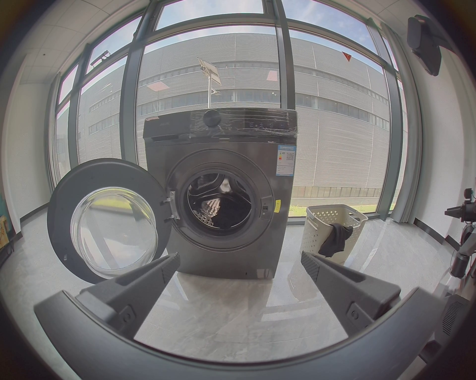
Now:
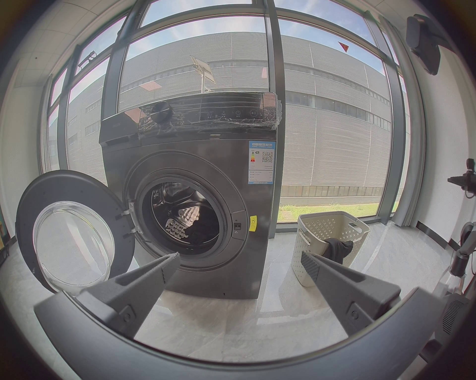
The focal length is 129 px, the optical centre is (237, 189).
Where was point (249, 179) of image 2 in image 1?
[276, 172]
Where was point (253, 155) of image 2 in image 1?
[280, 154]
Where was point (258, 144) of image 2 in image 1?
[284, 147]
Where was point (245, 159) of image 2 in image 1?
[274, 157]
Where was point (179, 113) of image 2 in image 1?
[227, 121]
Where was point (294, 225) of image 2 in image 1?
[301, 218]
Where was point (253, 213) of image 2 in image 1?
[278, 198]
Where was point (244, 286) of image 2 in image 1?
[264, 264]
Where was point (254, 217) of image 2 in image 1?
[279, 201]
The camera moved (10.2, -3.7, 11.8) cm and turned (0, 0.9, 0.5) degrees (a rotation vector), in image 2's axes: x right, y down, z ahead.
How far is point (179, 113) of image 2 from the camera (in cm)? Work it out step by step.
In image 1: (227, 121)
Lens distortion: too large to triangulate
Depth by eye ≈ 28.2 cm
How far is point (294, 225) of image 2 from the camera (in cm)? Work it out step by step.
In image 1: (301, 218)
Lens distortion: too large to triangulate
Depth by eye ≈ 108.2 cm
